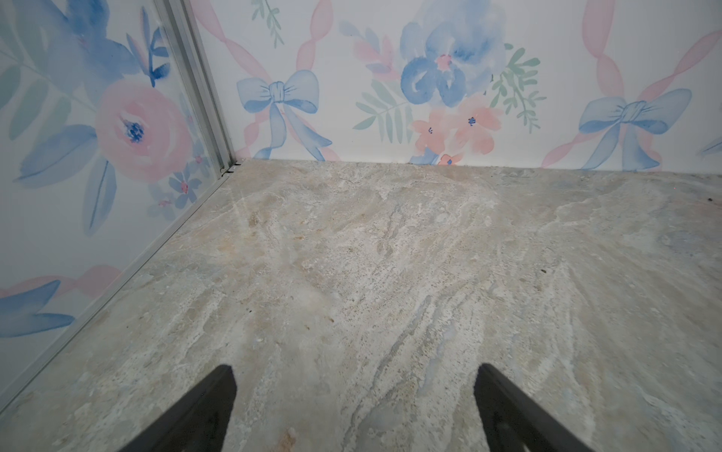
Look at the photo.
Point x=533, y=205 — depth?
Roughly 33.7 cm from the viewpoint.
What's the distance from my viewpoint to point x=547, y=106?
40.2 cm, roughly.
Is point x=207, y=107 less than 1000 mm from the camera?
yes
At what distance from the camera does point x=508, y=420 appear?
That's 7.5 cm.
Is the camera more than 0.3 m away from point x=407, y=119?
yes
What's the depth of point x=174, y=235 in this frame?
That's 30.6 cm.
